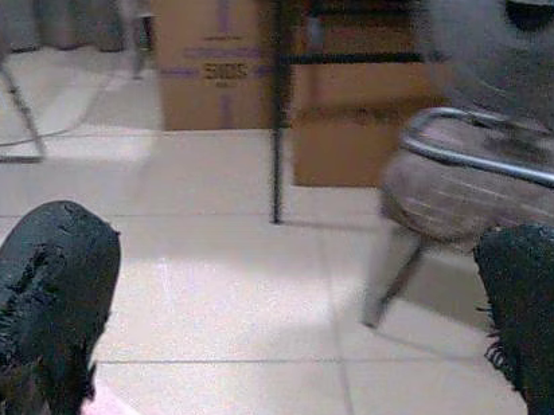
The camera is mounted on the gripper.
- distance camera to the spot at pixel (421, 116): 110.0 centimetres
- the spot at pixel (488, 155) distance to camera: 96.5 centimetres
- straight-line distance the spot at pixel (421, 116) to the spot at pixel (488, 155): 18.2 centimetres
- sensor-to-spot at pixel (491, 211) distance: 87.6 centimetres
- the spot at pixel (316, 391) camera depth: 103.9 centimetres
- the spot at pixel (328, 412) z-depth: 100.2 centimetres
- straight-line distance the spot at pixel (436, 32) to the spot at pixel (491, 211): 32.6 centimetres
